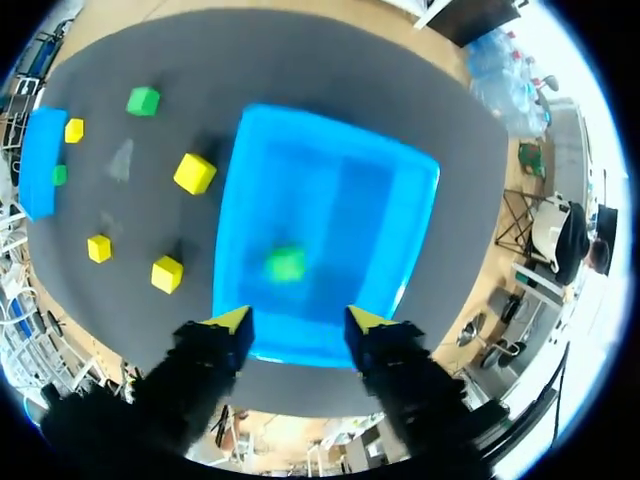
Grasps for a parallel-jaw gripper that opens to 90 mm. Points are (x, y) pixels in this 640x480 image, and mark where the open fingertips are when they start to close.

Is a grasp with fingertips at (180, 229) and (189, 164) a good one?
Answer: No

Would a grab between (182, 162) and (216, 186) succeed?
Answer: Yes

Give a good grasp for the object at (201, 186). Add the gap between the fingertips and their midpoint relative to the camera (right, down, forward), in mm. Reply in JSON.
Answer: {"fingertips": [[193, 207], [206, 140]], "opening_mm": 77, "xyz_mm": [-119, -66, 204]}

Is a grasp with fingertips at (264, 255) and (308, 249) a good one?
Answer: Yes

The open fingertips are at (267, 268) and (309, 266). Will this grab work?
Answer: Yes

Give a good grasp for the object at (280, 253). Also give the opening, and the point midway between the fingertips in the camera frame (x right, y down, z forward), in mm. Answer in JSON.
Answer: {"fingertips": [[264, 261], [311, 255]], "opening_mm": 52, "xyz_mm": [-22, 27, 226]}

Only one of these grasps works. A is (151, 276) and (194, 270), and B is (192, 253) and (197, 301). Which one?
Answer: A

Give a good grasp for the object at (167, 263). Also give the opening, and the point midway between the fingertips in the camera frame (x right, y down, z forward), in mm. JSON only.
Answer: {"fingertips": [[170, 246], [172, 293]], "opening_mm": 68, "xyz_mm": [-177, 49, 230]}

